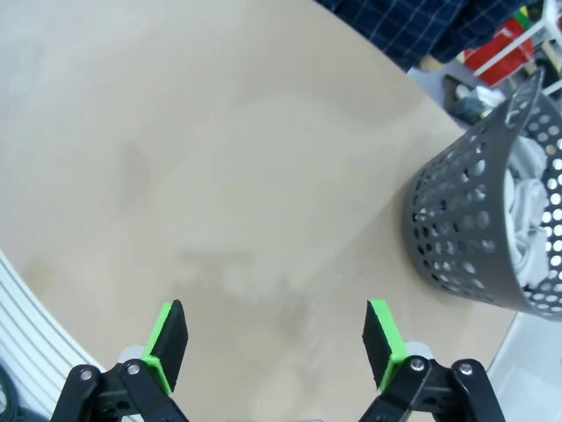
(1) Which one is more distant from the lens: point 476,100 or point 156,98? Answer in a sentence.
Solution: Of the two, point 476,100 and point 156,98, the farther is point 476,100.
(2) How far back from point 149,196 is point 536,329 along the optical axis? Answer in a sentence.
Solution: The distance from the camera to point 536,329 exceeds that to point 149,196 by 77.3 centimeters.
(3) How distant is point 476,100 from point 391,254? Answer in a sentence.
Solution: The actual distance between point 391,254 and point 476,100 is close to 153.7 centimeters.
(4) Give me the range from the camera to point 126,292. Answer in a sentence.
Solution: Seen from the camera, point 126,292 lies at a depth of 31.8 centimeters.
